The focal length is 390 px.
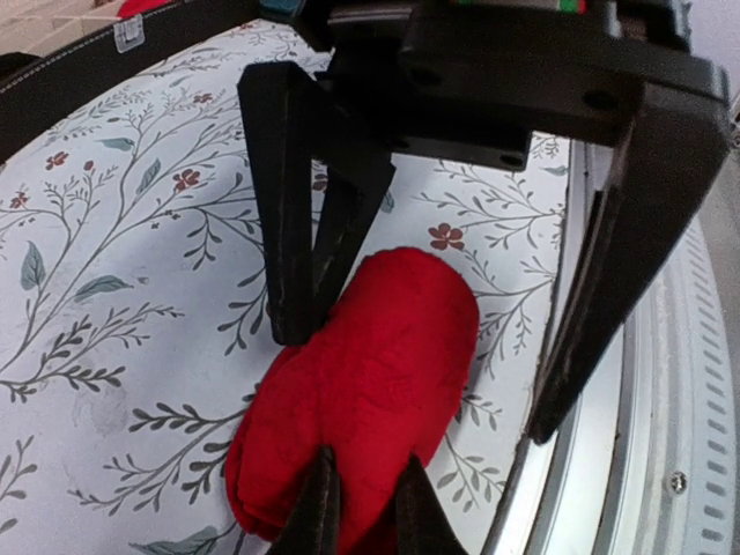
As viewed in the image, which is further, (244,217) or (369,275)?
(244,217)

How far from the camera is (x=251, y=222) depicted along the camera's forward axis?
16.9 centimetres

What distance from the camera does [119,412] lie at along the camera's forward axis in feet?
0.357

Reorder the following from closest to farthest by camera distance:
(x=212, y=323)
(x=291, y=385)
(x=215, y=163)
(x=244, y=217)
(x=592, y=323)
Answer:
(x=592, y=323) < (x=291, y=385) < (x=212, y=323) < (x=244, y=217) < (x=215, y=163)

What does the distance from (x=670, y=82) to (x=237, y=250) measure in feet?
0.507

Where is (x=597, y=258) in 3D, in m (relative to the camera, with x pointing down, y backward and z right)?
(-0.003, -0.065, 0.043)

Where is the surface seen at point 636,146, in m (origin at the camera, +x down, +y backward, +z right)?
(-0.022, -0.055, 0.047)

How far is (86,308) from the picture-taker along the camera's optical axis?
12.9cm

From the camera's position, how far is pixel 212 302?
141mm

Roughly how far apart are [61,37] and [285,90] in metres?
0.284

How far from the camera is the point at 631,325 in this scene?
0.541 feet

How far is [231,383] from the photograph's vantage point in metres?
0.124

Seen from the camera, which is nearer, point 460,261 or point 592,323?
point 592,323

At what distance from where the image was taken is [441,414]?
0.096 m

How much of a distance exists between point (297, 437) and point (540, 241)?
158 millimetres

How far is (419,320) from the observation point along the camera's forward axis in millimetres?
97

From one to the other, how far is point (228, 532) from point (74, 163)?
0.677 feet
